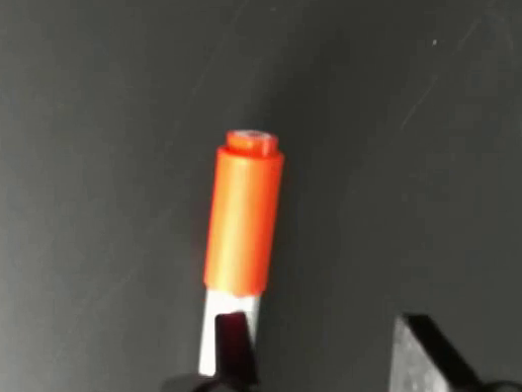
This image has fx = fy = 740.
the red cap near <244, 215> size along longest axis: 0.051 m
true width of the red cap near <244, 215>: 0.019 m
